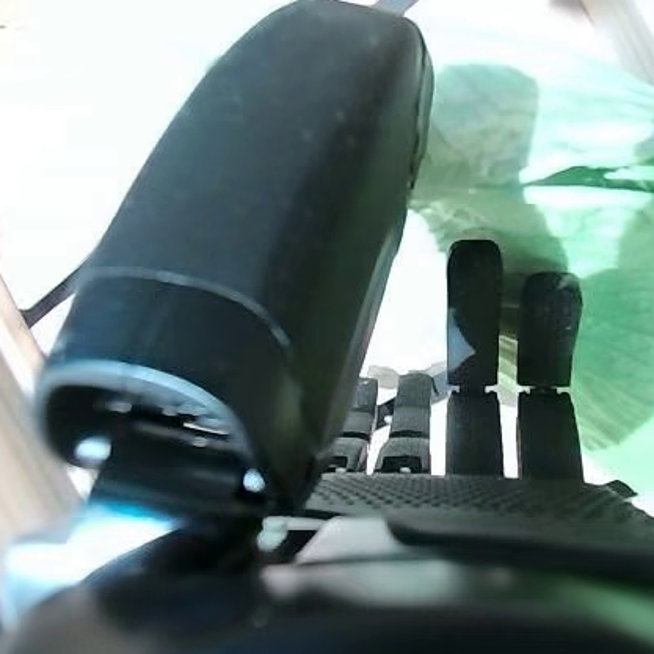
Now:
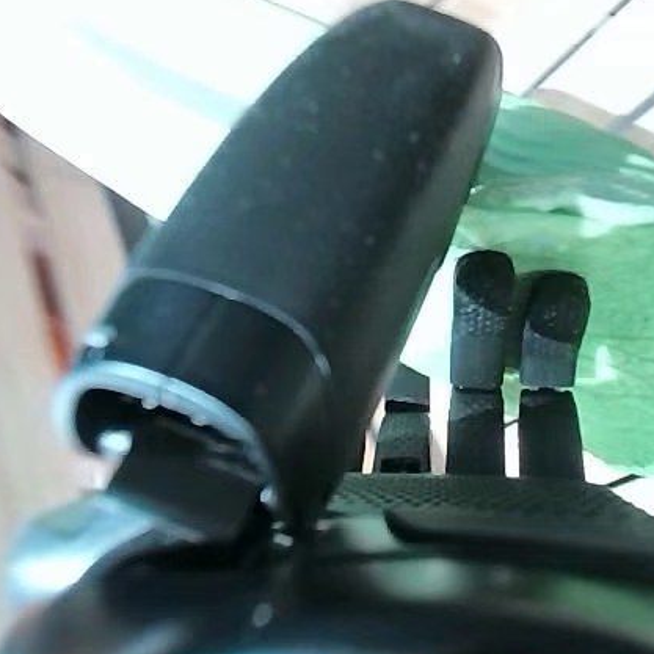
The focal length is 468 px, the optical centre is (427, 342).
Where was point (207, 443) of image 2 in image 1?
on the gripper
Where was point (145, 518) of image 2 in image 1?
moved
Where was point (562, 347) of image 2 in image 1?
moved
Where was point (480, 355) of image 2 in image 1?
moved
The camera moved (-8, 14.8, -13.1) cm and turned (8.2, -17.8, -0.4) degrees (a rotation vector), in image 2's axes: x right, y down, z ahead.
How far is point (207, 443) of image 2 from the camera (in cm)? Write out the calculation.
Match in image 1: it moves with the camera, so can't triangulate
Estimated depth ≈ 5.3 cm
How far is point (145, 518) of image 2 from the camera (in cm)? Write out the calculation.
Match in image 1: it moved, so can't triangulate
Estimated depth ≈ 5.0 cm
